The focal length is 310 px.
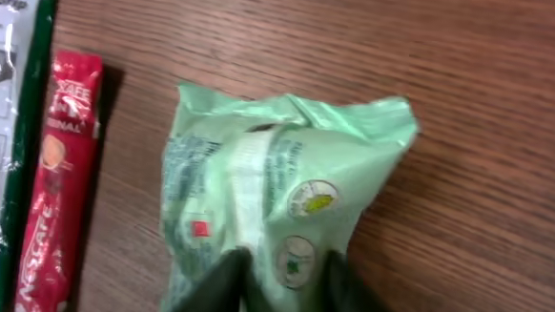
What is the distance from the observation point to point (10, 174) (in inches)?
6.40

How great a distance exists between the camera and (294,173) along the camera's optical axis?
78 mm

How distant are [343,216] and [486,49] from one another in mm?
71

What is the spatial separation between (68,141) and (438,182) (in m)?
0.16

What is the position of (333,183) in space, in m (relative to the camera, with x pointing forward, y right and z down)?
(0.078, 0.014, 0.007)

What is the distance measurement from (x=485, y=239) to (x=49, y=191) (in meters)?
0.18

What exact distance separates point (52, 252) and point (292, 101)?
0.451ft

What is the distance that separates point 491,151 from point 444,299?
0.164 ft

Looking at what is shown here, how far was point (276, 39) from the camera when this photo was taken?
122 millimetres

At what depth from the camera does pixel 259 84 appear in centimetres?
12.4

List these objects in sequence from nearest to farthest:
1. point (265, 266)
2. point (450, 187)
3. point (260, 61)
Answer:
point (265, 266)
point (450, 187)
point (260, 61)

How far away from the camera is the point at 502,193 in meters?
0.09

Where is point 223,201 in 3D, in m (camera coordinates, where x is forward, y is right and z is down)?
(0.087, -0.015, 0.013)

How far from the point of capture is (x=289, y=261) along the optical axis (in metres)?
0.08

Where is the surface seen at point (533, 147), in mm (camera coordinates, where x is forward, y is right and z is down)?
(92, 78, -3)

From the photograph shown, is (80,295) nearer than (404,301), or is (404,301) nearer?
(404,301)

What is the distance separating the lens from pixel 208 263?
0.09 m

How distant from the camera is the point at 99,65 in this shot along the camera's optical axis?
0.14 meters

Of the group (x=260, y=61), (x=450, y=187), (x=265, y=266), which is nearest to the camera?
(x=265, y=266)

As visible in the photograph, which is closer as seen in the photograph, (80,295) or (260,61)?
(260,61)

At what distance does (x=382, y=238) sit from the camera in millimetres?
107

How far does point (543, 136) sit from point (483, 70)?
27mm

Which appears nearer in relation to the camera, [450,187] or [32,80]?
[450,187]
